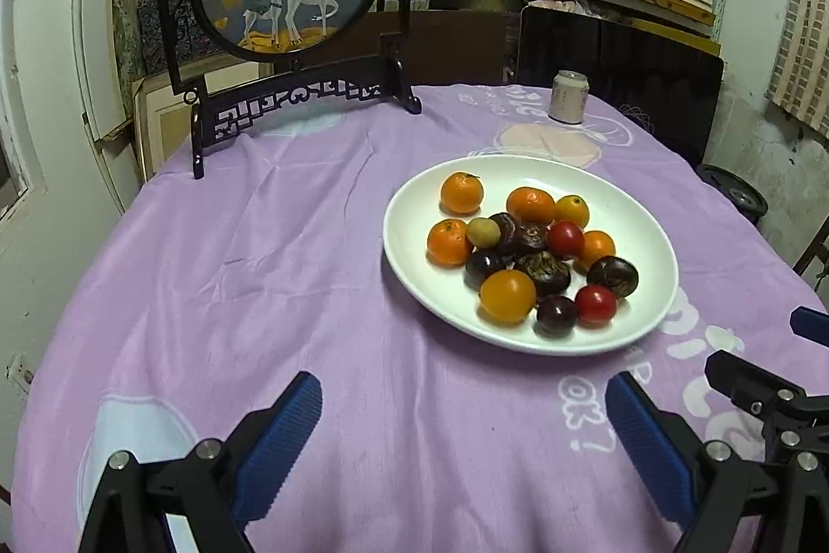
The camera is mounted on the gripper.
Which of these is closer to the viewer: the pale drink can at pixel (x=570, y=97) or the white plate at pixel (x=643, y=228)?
white plate
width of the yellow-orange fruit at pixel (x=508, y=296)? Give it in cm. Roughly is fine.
4
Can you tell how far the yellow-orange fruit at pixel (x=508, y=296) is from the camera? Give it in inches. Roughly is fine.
9
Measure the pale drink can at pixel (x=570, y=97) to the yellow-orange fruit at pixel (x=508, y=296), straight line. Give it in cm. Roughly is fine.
48
